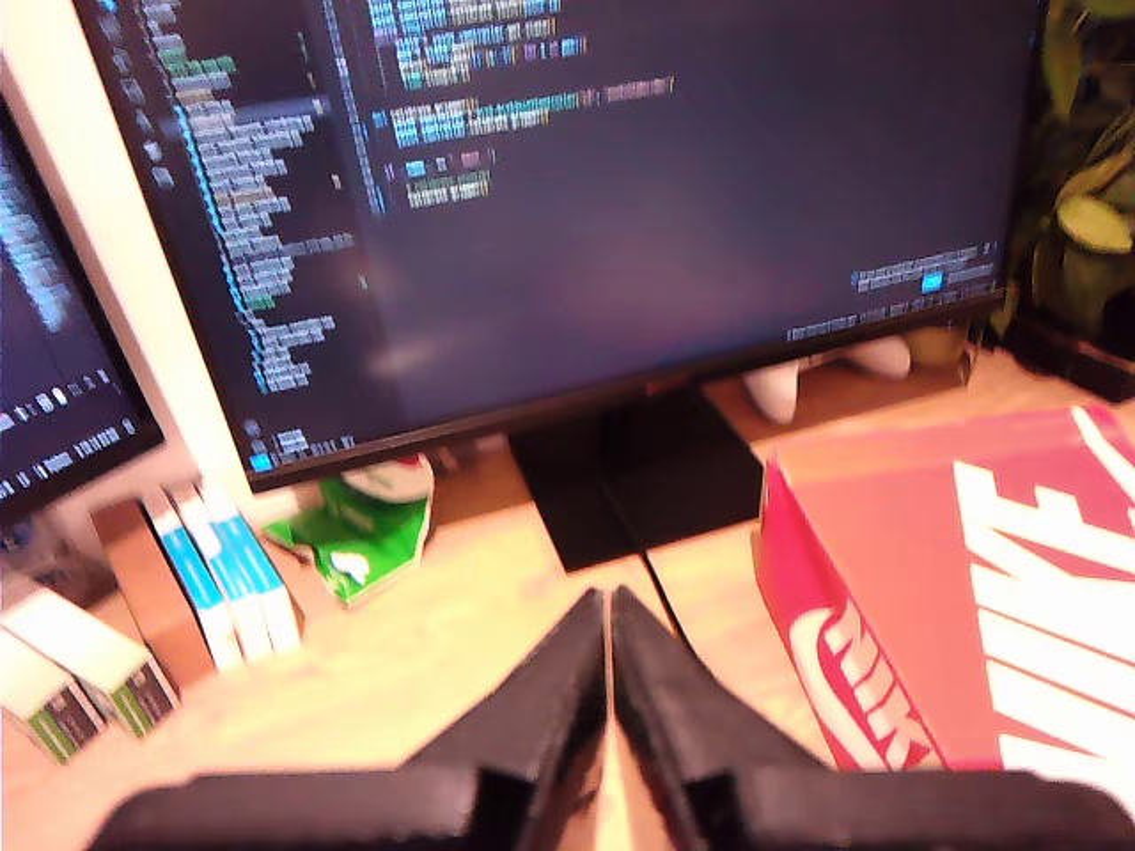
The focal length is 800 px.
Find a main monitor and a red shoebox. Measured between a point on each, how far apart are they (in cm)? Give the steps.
Main monitor: pixel (603, 197), depth ≈ 48.1 cm
Red shoebox: pixel (958, 601), depth ≈ 39.0 cm
Gap across the image ≈ 28.1 cm
Depth gap = 48.1 - 39.0 = 9.1 cm
Total distance = sqrt(gap across the image^2 + depth gap^2) = sqrt(28.1^2 + 9.1^2) = 29.5 cm
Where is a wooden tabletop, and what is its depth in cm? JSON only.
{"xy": [444, 639], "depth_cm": 54.0}
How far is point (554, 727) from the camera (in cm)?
8.7
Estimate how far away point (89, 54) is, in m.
0.377
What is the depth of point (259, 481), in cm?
49.7
